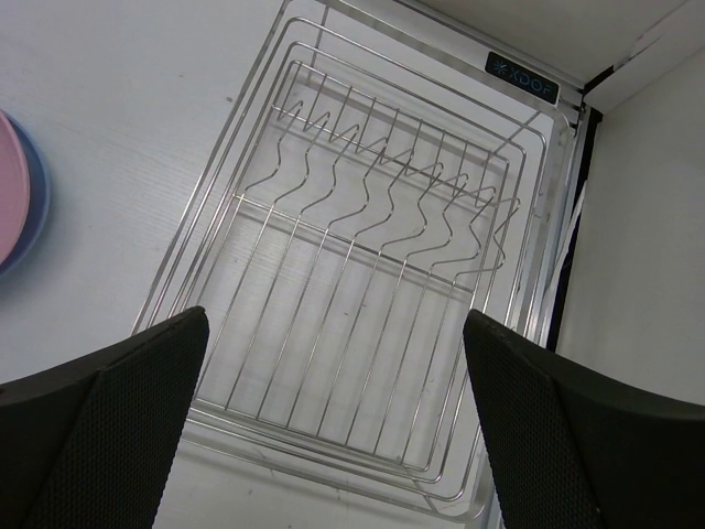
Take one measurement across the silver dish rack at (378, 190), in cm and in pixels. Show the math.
True span ~ 52.2 cm
Opposite edges: (294, 475), (421, 40)
Span in pixels = sqrt((421 - 294)**2 + (475 - 40)**2) = 453 px
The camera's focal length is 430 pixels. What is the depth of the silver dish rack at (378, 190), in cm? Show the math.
Depth = focal length * true span / span in pixels = 430 * 52.2 / 453 = 49.5 cm
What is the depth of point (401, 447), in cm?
44.9
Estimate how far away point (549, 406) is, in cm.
8.5
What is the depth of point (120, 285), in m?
0.41
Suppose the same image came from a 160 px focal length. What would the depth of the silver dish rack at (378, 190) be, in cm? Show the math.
Depth = focal length * true span / span in pixels = 160 * 52.2 / 453 = 18.4 cm
